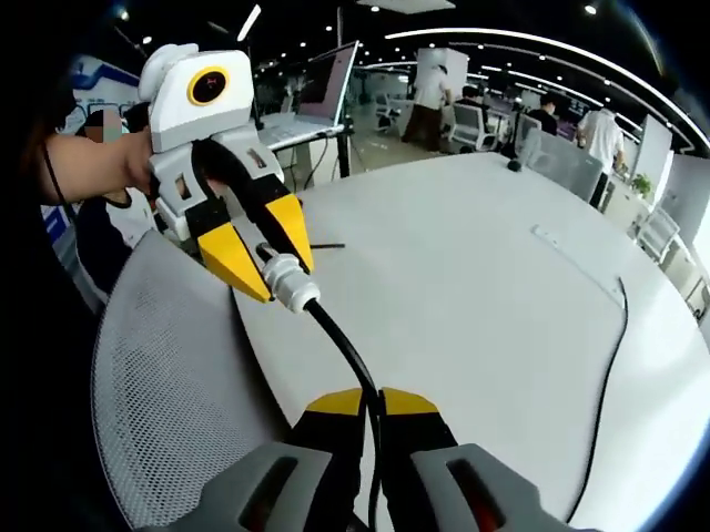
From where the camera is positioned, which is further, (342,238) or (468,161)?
(468,161)

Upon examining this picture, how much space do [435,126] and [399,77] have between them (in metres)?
1.856

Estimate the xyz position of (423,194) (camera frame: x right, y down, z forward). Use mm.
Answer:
(143, -194, 532)

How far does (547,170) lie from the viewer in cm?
78.0

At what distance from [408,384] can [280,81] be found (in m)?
4.991

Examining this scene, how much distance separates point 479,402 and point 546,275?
27.9 centimetres

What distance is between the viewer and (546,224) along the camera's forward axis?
458mm

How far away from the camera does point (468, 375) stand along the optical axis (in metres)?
0.230

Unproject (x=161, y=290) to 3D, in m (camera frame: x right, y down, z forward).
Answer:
(-0.242, 0.019, 0.204)

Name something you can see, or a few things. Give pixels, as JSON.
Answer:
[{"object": "cable", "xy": [338, 343]}]

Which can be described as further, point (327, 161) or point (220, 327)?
point (327, 161)

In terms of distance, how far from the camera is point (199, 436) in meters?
0.134

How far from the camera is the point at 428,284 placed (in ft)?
1.082

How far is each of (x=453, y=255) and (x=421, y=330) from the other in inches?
6.32

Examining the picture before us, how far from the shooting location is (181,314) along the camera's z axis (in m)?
0.220

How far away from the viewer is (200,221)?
0.099 meters

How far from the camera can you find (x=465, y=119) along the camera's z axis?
2108mm

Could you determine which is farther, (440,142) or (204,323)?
(440,142)
